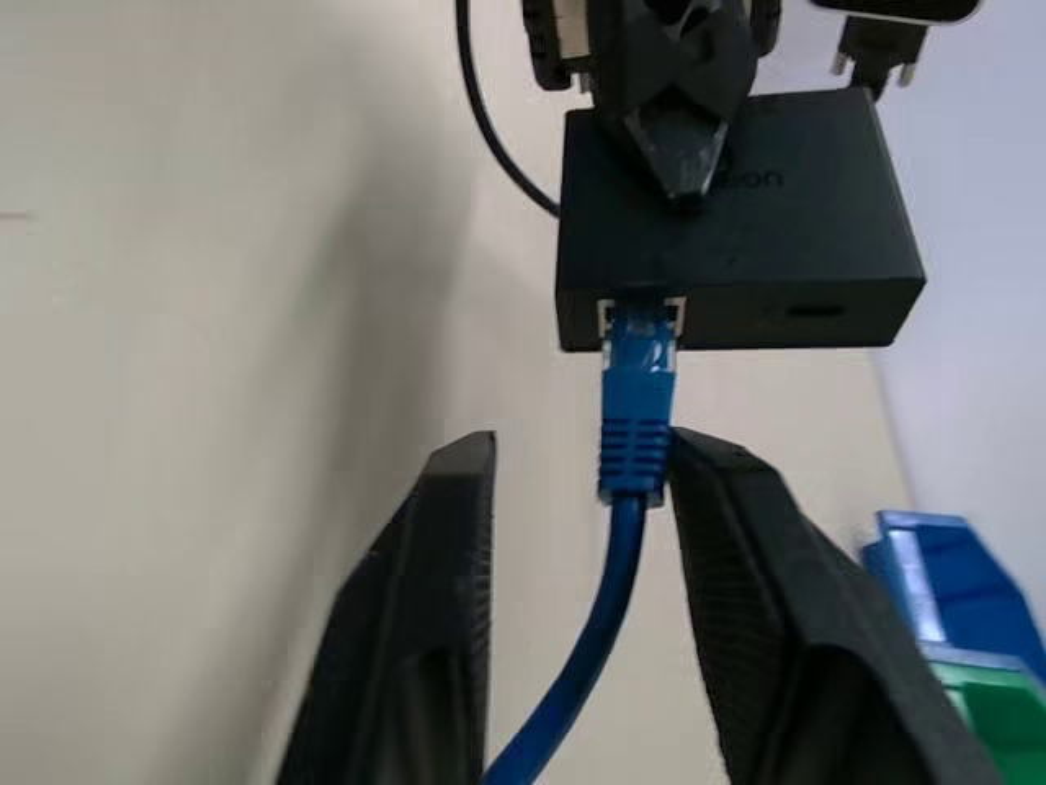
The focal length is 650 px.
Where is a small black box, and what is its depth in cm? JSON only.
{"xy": [796, 257], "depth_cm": 11.1}
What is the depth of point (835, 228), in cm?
11.4
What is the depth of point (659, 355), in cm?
11.2
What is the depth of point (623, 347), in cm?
11.3
